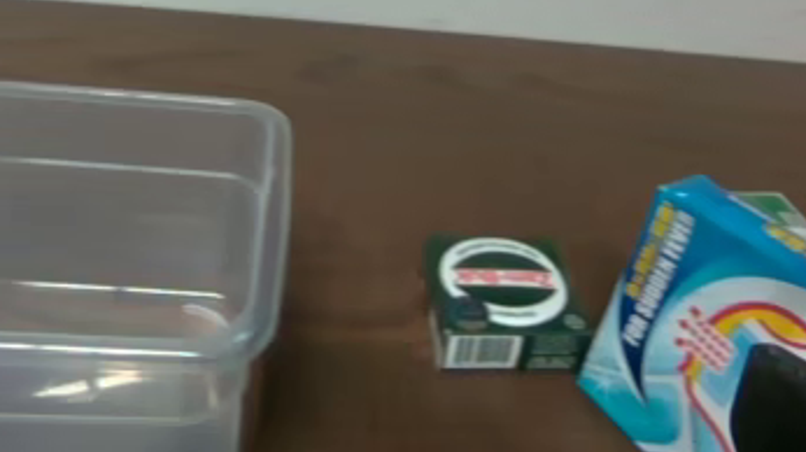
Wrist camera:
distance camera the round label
Roughly 33.8 cm.
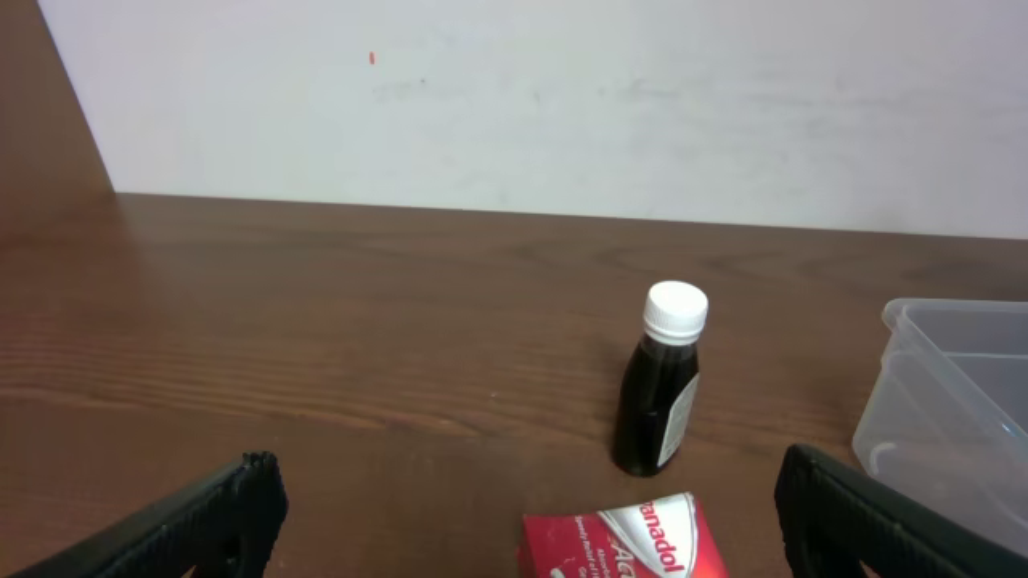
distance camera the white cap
Roughly 25.6 cm.
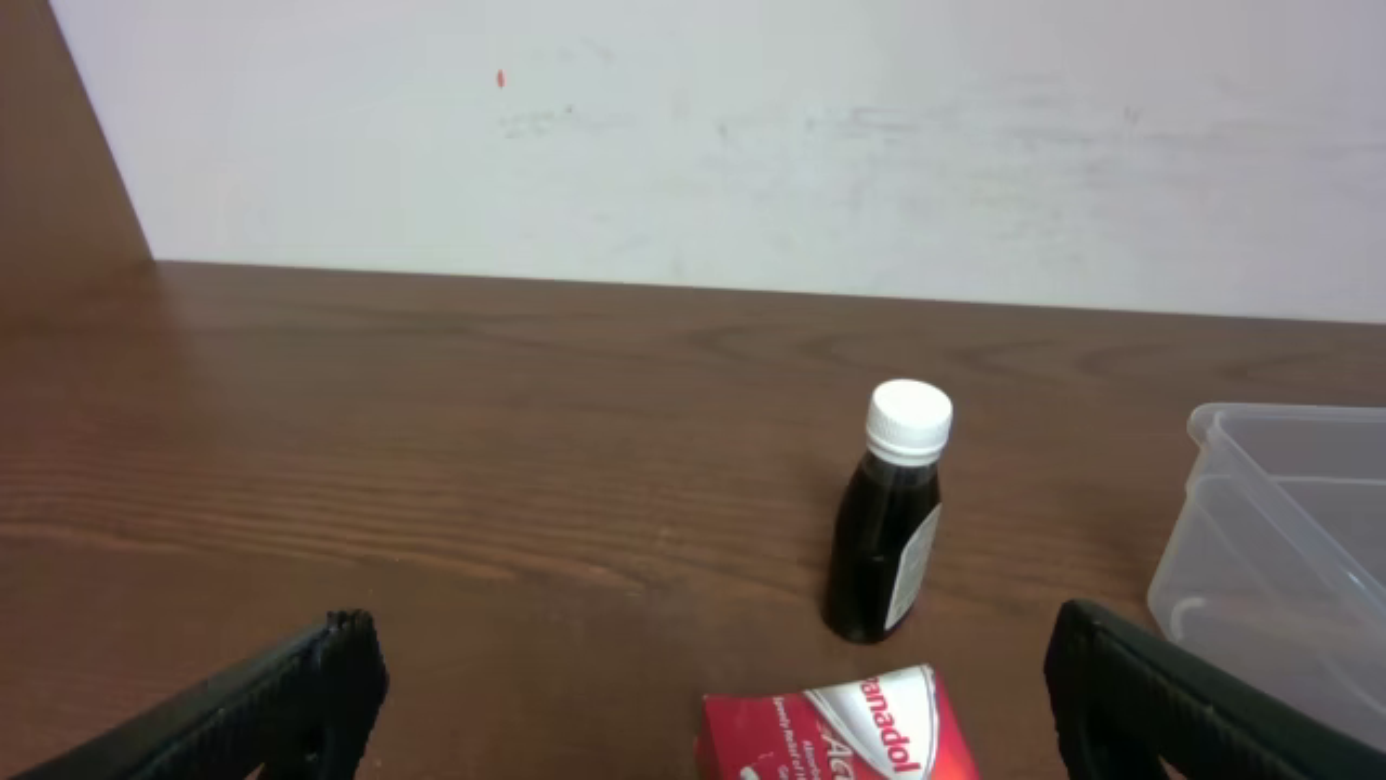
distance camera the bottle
Roughly 26.9 cm.
